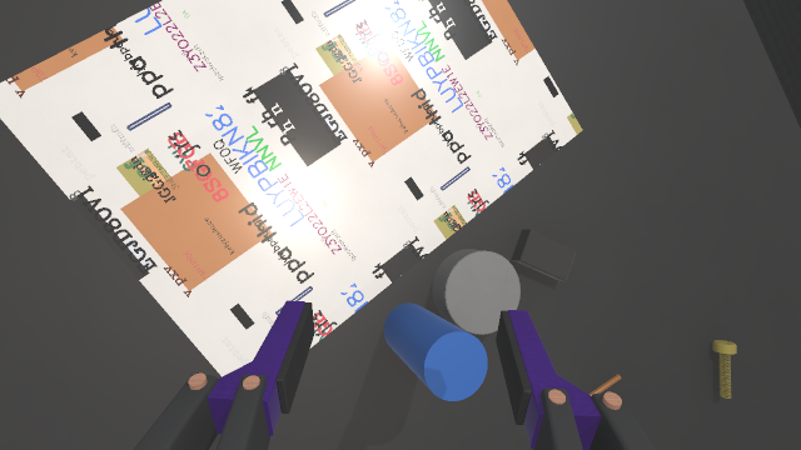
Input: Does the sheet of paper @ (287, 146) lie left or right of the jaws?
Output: left
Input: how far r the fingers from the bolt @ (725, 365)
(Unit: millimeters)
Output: about 332 mm
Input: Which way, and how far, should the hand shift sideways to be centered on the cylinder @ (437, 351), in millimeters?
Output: 15 mm right
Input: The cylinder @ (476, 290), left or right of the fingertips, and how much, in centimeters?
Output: 4.2 cm right
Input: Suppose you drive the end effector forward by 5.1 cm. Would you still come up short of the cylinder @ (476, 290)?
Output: yes
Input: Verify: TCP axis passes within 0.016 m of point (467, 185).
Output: no
